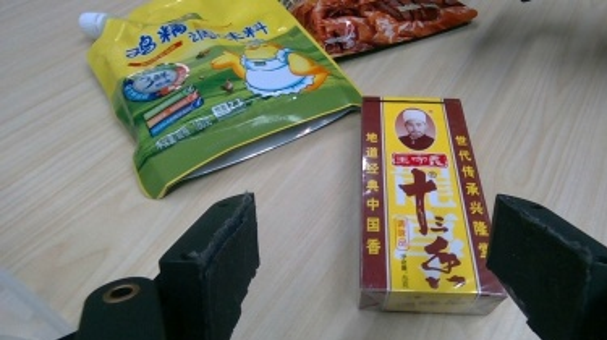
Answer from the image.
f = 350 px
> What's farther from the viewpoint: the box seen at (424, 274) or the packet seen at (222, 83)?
the packet
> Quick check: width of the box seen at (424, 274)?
56mm
